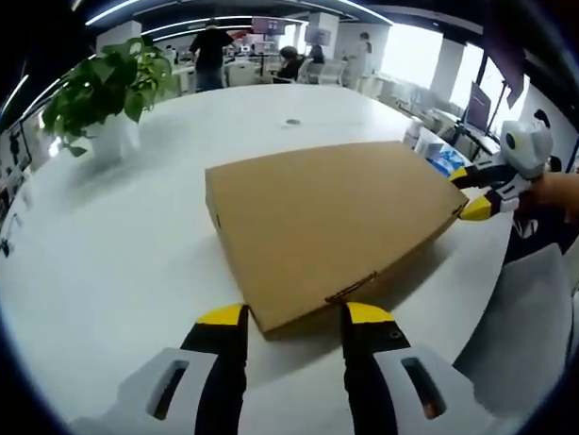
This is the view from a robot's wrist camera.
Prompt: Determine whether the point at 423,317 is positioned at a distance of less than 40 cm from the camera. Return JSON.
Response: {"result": true}

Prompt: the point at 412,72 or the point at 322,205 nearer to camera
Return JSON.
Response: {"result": "point at 322,205"}

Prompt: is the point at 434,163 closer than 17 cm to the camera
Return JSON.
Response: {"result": false}

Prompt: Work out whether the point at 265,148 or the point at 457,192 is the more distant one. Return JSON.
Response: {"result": "point at 265,148"}

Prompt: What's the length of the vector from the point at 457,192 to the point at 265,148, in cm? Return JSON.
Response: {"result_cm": 35.3}

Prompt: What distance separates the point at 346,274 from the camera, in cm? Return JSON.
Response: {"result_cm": 11.0}

